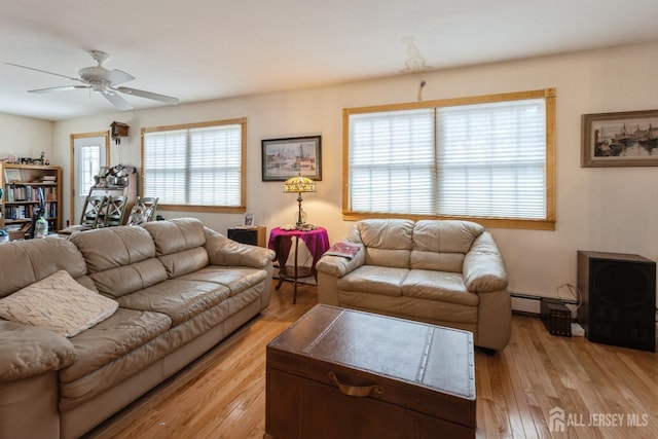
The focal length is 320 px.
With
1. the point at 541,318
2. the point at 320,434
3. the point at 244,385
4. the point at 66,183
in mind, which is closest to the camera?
the point at 320,434

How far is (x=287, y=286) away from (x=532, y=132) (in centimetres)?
321

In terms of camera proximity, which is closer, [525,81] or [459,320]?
[459,320]

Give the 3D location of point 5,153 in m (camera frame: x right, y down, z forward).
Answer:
(-5.48, -1.12, 5.39)

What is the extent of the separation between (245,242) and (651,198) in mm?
4101

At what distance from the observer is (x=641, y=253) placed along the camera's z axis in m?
2.85

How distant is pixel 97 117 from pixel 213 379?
18.2 ft

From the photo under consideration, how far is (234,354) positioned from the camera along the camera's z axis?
7.74 feet

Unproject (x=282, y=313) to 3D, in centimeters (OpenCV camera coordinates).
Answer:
(-46, 93, 316)

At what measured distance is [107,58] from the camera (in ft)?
10.2

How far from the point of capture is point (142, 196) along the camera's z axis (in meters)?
5.20

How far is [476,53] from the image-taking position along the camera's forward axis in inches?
120

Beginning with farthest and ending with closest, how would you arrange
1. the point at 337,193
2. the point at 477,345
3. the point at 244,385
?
the point at 337,193 > the point at 477,345 > the point at 244,385

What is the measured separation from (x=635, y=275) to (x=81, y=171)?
7.64m

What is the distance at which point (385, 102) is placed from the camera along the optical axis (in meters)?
3.68

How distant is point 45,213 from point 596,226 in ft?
26.2

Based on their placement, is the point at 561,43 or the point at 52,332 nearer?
the point at 52,332

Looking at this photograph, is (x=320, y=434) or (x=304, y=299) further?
(x=304, y=299)

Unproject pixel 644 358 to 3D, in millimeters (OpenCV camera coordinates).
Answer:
(2293, 1010, 2312)

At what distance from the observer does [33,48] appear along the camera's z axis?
9.61 feet

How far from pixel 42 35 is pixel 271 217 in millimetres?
2770

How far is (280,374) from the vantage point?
146 centimetres

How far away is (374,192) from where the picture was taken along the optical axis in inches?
149
